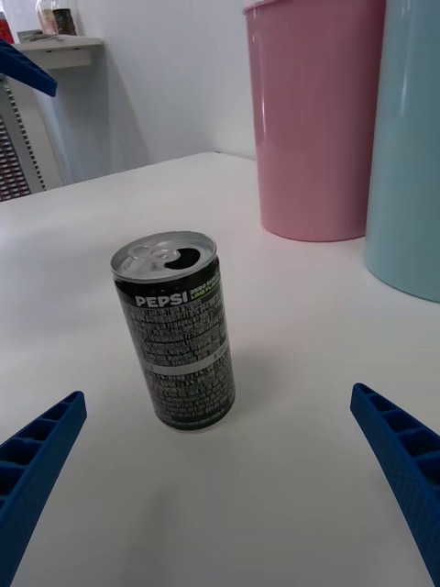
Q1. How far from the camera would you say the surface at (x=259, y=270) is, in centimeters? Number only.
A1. 36.1

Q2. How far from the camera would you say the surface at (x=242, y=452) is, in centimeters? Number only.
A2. 19.3

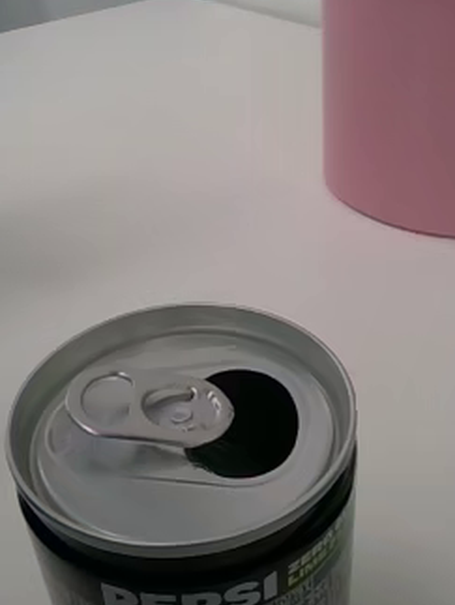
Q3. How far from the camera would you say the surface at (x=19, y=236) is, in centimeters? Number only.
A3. 37.2

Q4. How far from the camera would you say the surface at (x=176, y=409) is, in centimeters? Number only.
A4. 11.2

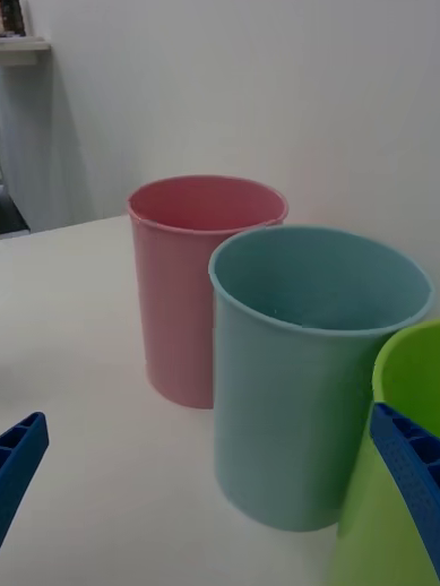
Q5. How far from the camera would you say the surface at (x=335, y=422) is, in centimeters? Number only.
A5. 31.2

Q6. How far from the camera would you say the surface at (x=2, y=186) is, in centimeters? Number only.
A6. 325.3

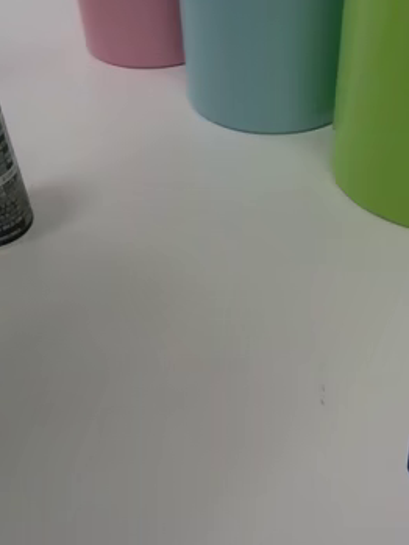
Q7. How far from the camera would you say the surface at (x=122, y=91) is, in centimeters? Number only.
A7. 55.6

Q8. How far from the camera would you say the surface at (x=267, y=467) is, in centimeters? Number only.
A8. 28.9

